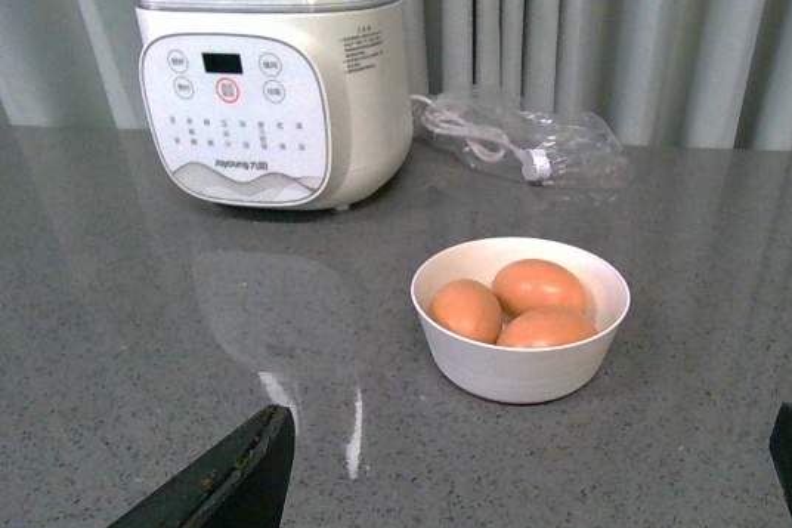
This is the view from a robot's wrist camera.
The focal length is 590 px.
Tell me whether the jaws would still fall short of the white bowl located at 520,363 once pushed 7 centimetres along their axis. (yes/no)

Yes

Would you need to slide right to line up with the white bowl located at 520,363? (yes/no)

Yes

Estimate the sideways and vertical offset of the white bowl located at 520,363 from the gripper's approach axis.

Right: 1.4 centimetres / down: 10.1 centimetres

